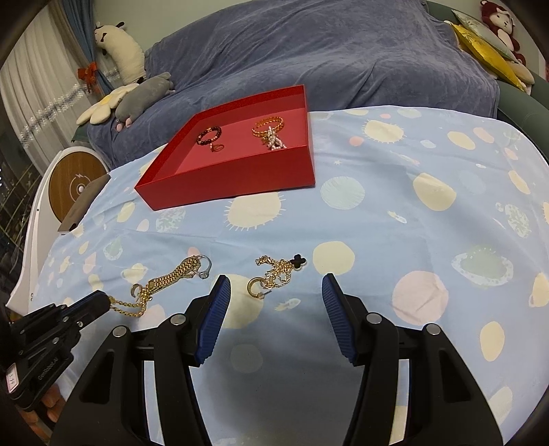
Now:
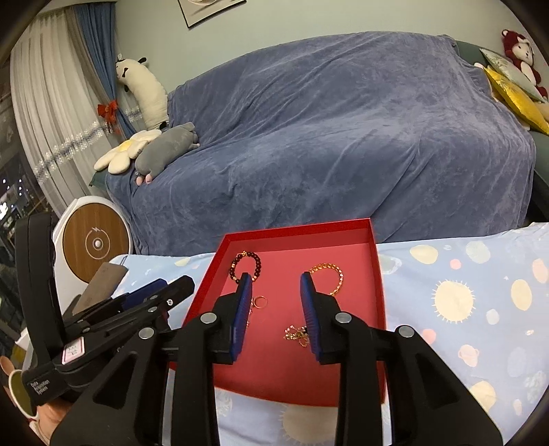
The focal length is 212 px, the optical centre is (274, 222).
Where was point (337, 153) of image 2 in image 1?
[295, 77]
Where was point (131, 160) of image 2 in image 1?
[112, 109]
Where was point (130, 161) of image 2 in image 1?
[111, 111]
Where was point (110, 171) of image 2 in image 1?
[92, 122]
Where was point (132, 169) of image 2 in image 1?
[113, 118]
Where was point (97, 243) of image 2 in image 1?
[80, 188]
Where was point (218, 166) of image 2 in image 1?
[192, 99]
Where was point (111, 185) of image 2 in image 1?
[92, 135]
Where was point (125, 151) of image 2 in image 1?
[106, 104]
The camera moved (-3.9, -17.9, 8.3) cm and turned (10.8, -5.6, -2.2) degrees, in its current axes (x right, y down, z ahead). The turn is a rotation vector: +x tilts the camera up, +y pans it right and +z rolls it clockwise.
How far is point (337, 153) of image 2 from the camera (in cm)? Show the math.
In image 1: (295, 77)
Lens distortion: too large to triangulate
Depth: about 63.5 cm
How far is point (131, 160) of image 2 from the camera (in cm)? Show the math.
In image 1: (112, 109)
Lens distortion: too large to triangulate
Depth: about 101.4 cm
